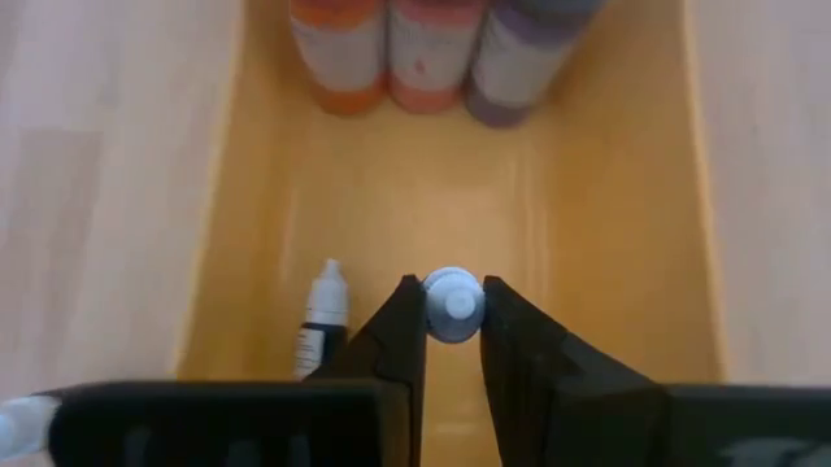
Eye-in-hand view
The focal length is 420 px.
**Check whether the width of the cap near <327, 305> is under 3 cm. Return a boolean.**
true

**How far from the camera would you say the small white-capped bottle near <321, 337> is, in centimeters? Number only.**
15.6

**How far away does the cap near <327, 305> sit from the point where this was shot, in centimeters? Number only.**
16.0

